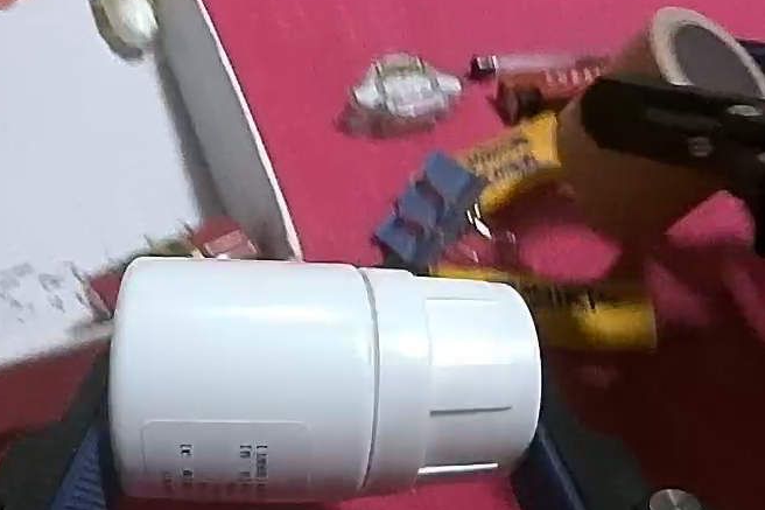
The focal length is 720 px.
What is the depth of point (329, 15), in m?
0.31
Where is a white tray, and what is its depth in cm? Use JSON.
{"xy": [206, 40], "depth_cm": 22.3}
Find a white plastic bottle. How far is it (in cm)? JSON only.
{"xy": [317, 379], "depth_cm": 8.9}
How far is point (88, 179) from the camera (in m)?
0.22
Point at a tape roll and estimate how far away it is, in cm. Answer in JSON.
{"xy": [632, 187], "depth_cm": 17.2}
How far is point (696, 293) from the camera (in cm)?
20.6
